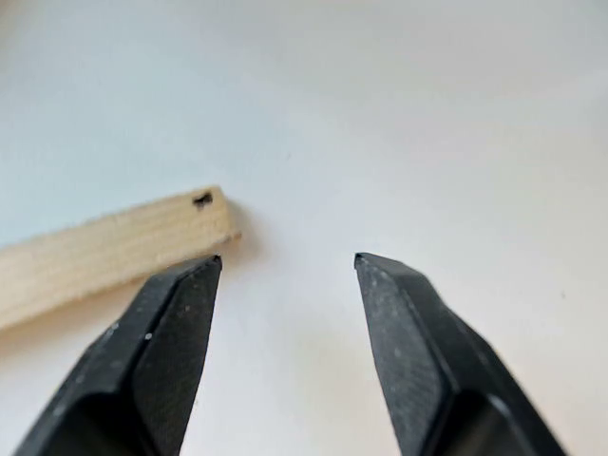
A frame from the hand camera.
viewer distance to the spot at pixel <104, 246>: 11.4 cm
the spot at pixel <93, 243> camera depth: 11.4 cm
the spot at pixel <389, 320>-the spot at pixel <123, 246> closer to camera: the spot at pixel <389, 320>
